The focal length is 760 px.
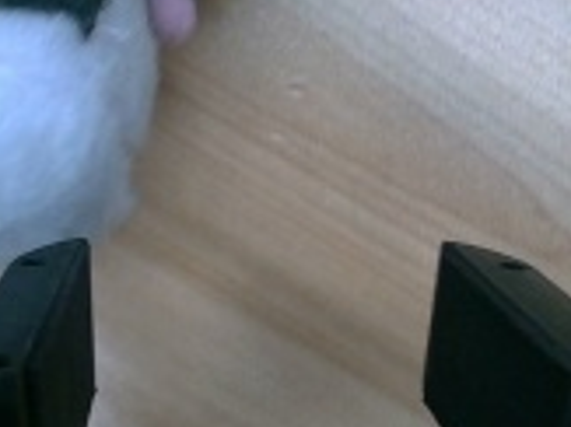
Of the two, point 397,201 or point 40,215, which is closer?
point 40,215

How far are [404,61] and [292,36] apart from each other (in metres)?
0.020

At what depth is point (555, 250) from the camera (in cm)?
13.9

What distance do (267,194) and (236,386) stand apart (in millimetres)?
34

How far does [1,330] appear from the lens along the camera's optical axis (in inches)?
2.92

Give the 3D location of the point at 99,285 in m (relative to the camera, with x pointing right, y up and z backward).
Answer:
(-0.033, -0.013, -0.131)

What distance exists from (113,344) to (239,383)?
0.023 metres

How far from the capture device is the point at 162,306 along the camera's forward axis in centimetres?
13.2

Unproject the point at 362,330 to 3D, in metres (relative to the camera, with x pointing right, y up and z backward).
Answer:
(0.013, -0.021, -0.136)

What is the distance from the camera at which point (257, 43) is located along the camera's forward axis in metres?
0.134

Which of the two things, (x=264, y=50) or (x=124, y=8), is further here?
(x=264, y=50)

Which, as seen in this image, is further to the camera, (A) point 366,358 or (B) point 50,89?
(A) point 366,358

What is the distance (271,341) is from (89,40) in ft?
0.212

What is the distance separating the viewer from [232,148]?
0.439 ft

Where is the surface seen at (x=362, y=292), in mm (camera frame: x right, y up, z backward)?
(13, -14, -136)

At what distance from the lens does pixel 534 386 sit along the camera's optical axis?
3.13 inches

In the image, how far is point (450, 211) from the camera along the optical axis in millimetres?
138

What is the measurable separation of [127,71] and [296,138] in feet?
0.144

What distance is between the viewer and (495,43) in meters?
0.139

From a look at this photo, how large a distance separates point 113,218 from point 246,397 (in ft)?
0.175

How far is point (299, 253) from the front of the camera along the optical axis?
0.135 m
